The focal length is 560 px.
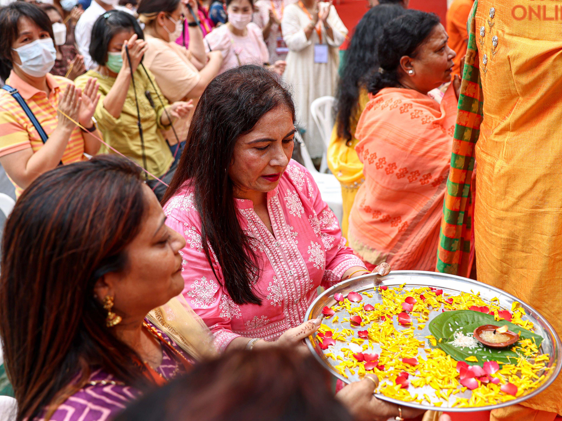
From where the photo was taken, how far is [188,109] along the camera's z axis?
3348 millimetres

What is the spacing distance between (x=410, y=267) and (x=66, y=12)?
21.6 ft

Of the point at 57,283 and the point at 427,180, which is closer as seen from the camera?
the point at 57,283

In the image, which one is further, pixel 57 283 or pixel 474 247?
pixel 474 247

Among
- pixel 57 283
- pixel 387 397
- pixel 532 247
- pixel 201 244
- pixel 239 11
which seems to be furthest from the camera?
pixel 239 11

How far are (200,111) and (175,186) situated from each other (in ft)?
0.82

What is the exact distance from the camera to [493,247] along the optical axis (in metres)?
2.07

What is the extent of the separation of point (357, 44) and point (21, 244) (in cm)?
280

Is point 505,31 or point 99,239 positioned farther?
point 505,31

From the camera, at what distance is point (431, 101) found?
103 inches

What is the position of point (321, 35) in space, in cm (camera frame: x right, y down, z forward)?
(41, -177, 566)

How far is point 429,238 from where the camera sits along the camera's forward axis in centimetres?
264

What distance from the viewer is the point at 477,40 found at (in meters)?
2.06

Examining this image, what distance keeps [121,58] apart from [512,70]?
2300 mm

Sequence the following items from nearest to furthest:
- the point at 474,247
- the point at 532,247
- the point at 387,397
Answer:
1. the point at 387,397
2. the point at 532,247
3. the point at 474,247

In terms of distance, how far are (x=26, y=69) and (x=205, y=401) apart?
8.07 ft

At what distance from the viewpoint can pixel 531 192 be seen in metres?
1.91

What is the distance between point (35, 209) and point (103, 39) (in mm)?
2587

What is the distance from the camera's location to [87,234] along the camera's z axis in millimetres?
980

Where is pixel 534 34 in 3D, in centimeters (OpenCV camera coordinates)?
(78, -54, 176)

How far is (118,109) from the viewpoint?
3231mm

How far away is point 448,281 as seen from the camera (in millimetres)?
1743

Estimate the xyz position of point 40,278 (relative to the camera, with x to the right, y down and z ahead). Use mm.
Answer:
(-433, 124, 985)
